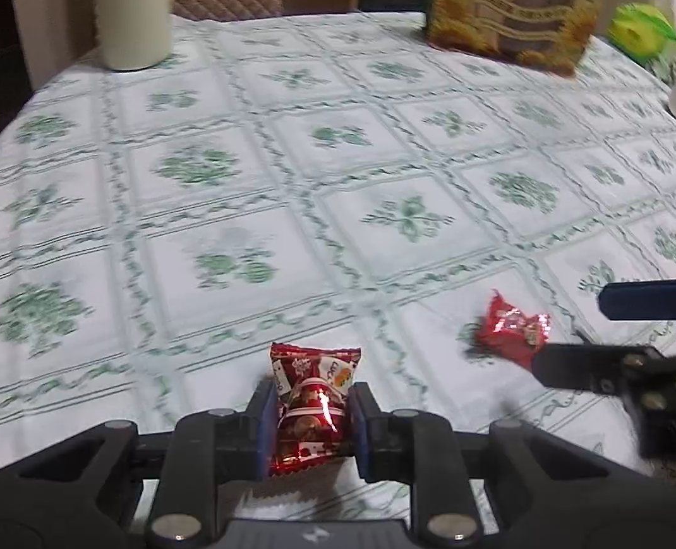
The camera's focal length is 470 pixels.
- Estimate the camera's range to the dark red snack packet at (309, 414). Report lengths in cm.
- 13.6 cm
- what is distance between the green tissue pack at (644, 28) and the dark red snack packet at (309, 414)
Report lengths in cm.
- 80.2 cm
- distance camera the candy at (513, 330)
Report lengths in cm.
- 20.3 cm
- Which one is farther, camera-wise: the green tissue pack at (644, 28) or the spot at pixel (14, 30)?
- the spot at pixel (14, 30)
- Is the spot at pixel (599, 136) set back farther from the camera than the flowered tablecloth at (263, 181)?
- yes
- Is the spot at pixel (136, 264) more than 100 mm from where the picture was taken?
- yes
